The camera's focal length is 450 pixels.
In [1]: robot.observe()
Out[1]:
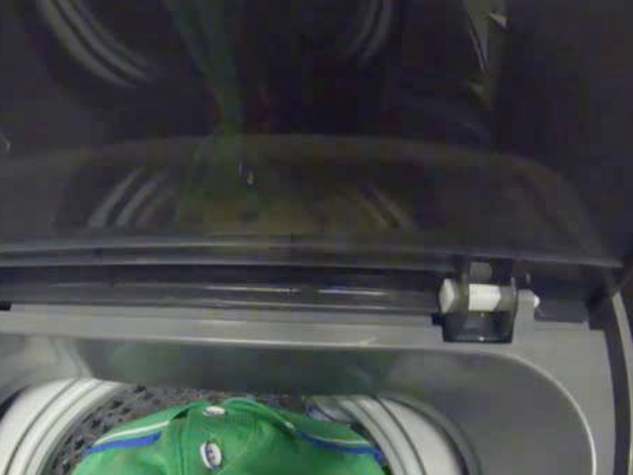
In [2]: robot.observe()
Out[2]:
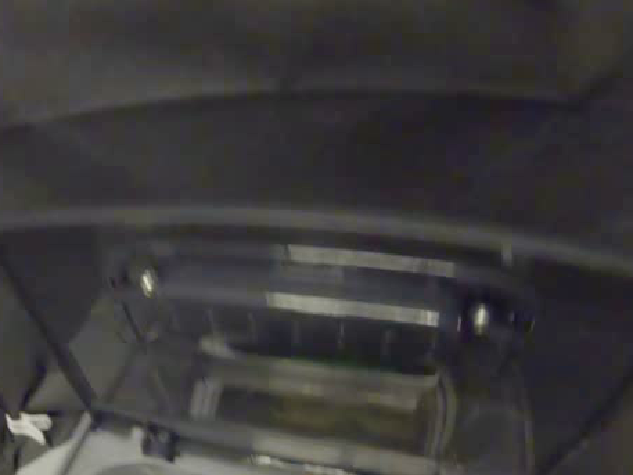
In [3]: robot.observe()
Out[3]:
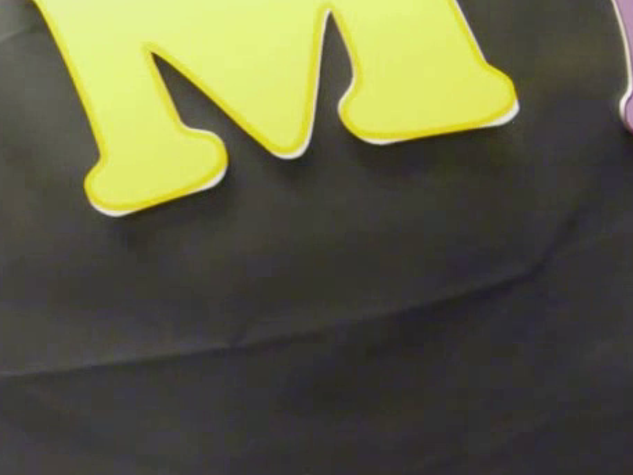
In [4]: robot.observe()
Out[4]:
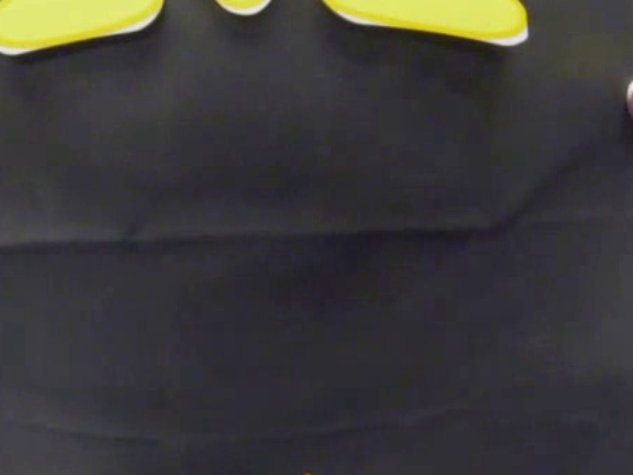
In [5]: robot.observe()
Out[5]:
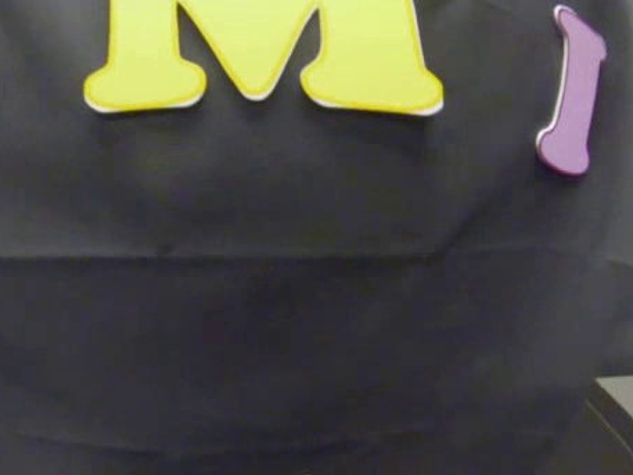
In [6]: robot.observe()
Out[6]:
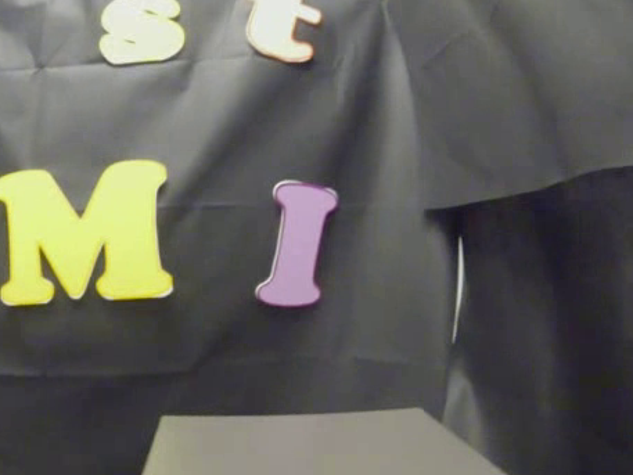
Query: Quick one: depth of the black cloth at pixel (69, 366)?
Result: ~0.514 m
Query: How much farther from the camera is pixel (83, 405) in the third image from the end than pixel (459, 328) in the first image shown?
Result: 0.157 m
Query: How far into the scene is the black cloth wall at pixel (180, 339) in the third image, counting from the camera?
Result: ~0.354 m
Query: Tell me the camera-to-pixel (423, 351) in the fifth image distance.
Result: ~0.366 m
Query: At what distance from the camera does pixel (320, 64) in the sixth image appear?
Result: ~0.685 m
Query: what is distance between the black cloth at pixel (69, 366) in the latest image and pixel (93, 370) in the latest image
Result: ~0.035 m
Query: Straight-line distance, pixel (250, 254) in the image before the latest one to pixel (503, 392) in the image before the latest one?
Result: ~0.311 m
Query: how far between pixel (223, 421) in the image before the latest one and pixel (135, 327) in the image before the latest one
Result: ~0.117 m
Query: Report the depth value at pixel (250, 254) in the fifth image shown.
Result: ~0.310 m
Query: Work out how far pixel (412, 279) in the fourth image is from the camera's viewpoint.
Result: ~0.348 m
